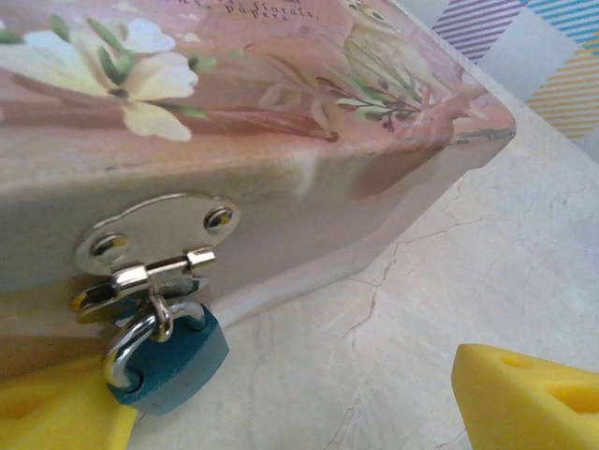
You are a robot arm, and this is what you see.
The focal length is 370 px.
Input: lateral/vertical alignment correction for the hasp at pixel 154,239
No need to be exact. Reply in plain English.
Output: Jog 22 mm to the left and 46 mm up.
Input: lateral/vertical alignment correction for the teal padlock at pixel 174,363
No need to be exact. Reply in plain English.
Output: Jog 26 mm to the left and 14 mm up.
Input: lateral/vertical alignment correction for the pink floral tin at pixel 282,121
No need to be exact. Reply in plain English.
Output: Jog 3 mm to the left and 61 mm up.
